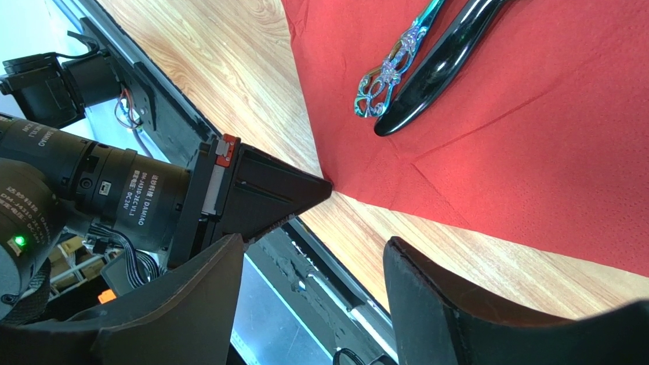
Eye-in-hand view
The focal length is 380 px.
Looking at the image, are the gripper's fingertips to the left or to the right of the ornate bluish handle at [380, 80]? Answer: Left
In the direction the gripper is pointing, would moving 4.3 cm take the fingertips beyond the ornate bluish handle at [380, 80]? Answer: No
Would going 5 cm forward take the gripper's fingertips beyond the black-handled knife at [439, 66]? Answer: No
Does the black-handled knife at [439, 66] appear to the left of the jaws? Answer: No
